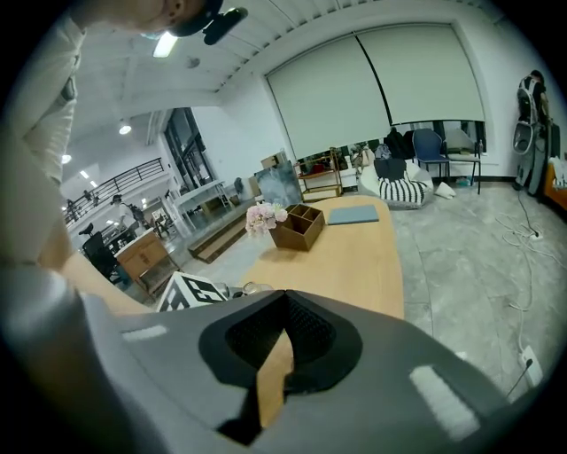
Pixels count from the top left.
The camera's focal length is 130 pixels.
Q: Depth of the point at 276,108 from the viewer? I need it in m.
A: 2.06 meters
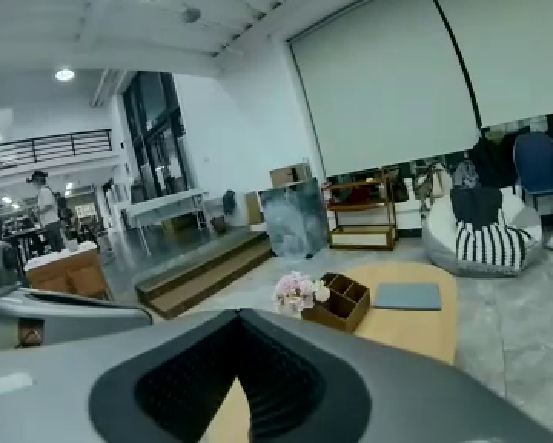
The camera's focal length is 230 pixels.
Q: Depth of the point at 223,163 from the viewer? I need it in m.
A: 3.65 meters
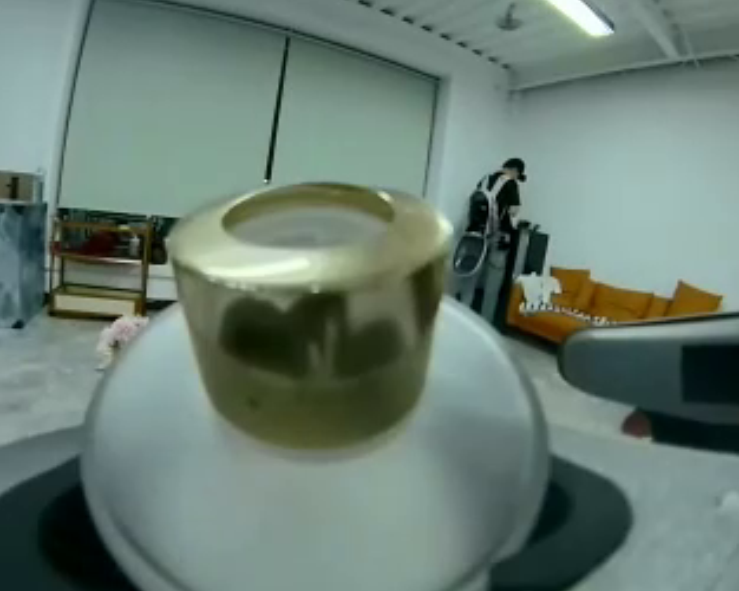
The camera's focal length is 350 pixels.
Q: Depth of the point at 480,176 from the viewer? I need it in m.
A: 3.83 meters
